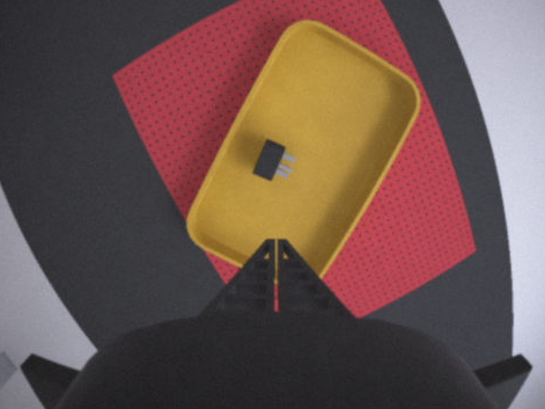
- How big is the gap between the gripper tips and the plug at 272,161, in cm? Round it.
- 22 cm
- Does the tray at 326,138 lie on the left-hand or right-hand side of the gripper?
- right
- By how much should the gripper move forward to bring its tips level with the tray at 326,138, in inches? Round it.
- 10 in
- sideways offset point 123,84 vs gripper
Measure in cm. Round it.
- 21 cm left
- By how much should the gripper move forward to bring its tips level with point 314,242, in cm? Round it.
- 26 cm
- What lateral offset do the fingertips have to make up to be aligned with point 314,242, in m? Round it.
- 0.05 m right
